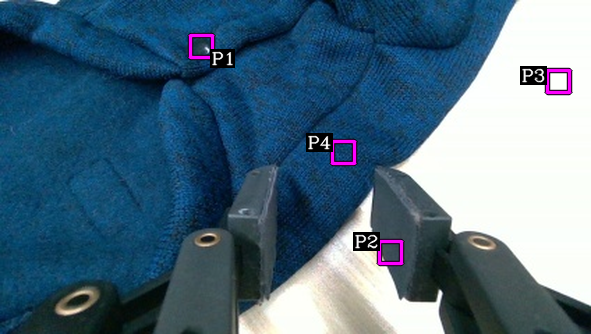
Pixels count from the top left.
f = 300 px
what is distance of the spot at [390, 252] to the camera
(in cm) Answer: Roughly 8.1 cm
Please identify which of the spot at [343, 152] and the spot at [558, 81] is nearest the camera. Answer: The spot at [343, 152]
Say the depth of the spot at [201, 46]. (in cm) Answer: Roughly 13.7 cm
